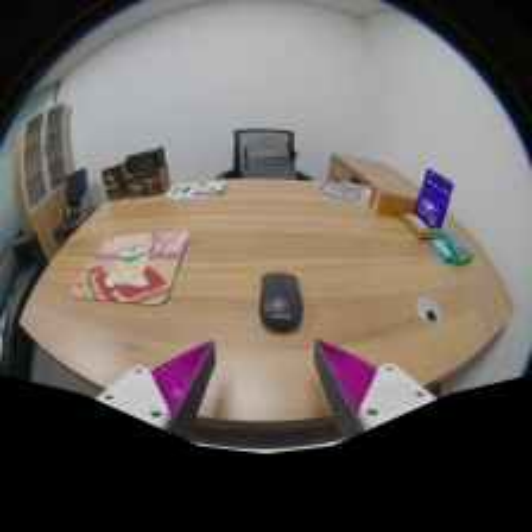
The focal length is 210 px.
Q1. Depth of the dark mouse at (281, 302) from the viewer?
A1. Maybe 27.1 cm.

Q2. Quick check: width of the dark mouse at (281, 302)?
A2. Close to 5.2 cm.

